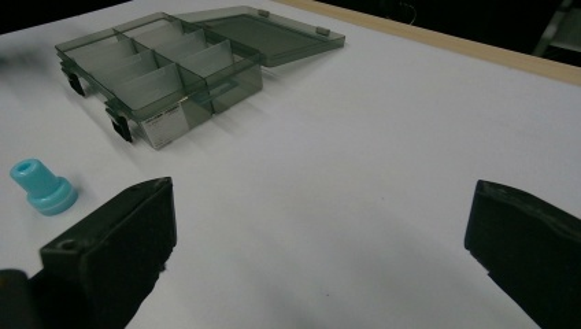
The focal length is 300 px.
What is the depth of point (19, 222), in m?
0.208
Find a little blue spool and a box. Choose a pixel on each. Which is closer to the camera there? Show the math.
Little blue spool: pixel (54, 195), depth: about 20.6 cm
Box: pixel (170, 66), depth: about 27.4 cm
Compare the depths: 20.6 < 27.4
Answer: little blue spool
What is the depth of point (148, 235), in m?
0.072
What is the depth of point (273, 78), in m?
0.326
